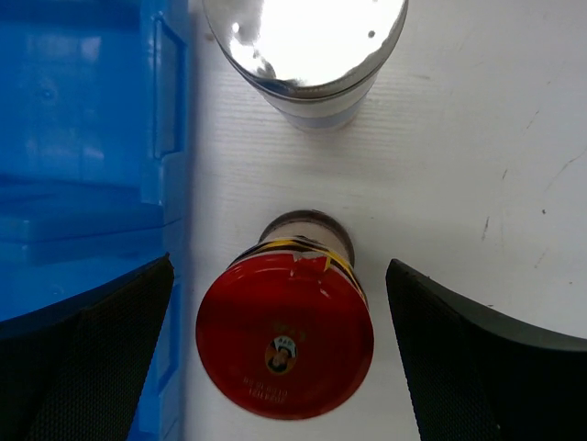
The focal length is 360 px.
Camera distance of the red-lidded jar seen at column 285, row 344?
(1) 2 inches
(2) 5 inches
2
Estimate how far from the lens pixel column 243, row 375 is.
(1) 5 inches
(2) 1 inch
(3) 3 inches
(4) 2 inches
1
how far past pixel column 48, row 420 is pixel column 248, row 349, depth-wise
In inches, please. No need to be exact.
2 inches.
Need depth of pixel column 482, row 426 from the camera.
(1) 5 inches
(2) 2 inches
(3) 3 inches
3
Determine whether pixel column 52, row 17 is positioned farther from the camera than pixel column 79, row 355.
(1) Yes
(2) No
1
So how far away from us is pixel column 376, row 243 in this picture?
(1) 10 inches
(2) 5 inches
1
